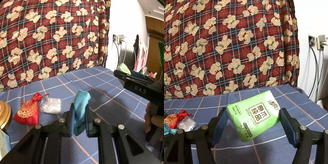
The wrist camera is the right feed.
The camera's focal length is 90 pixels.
What is the depth value of point (184, 77)?
1. 173 mm
2. 367 mm
2
Please determine whether point (314, 118) is closer to the camera than point (250, 134).
1. Yes
2. No
2
If I'm looking through this camera, how far away is the green tissue pack at (255, 115)?
1. 388 mm
2. 103 mm
3. 200 mm
2
Work out whether point (296, 43) or point (275, 135) is the more distant one.
1. point (296, 43)
2. point (275, 135)
1
Who is nearer to the camera, point (247, 150) or point (245, 65)?
1. point (247, 150)
2. point (245, 65)
1
What is the Euclidean distance between point (245, 65) and the green tissue pack at (255, 115)?
1. 328 mm
2. 675 mm
1
How far from point (314, 118) is point (250, 134)?
1. 228 mm
2. 449 mm
1
